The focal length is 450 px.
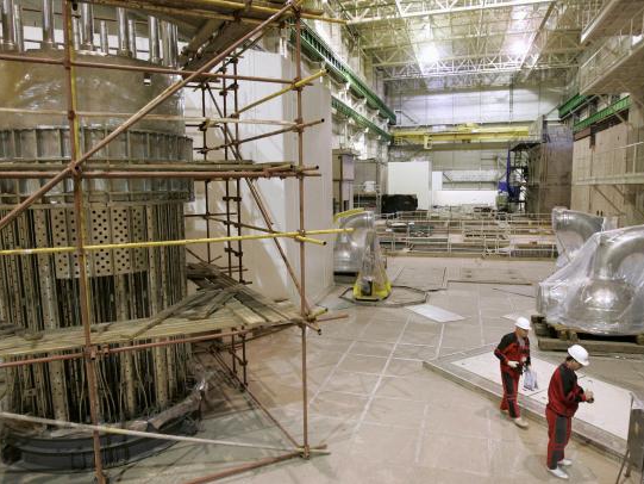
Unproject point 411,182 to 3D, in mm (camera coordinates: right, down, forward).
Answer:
(5624, -3711, 28539)

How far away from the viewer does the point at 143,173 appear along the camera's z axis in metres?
4.20

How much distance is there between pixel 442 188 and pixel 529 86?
10294 mm

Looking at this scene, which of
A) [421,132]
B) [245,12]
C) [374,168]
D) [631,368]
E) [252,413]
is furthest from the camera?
[421,132]

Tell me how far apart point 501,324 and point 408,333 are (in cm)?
222

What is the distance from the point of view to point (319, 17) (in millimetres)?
5262

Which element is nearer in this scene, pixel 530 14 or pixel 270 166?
pixel 270 166

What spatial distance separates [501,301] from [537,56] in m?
22.9

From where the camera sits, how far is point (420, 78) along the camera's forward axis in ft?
121

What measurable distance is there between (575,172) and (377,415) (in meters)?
22.4

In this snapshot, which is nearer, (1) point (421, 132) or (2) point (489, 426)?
(2) point (489, 426)

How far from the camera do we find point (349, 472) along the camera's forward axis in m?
4.96

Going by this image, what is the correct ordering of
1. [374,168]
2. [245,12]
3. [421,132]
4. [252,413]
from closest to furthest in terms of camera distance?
1. [245,12]
2. [252,413]
3. [374,168]
4. [421,132]

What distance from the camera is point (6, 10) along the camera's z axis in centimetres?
490

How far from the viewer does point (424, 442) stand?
5.49m

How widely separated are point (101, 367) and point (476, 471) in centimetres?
441

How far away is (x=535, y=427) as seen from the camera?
5.76 m

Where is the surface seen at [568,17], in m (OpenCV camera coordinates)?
(12.45, -11.33, 22.87)

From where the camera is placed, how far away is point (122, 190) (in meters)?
5.16

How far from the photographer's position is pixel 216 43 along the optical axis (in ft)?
19.9

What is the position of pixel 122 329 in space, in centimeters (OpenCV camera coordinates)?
(-213, 93, 484)

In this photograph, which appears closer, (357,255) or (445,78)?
(357,255)

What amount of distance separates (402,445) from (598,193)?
17410 millimetres
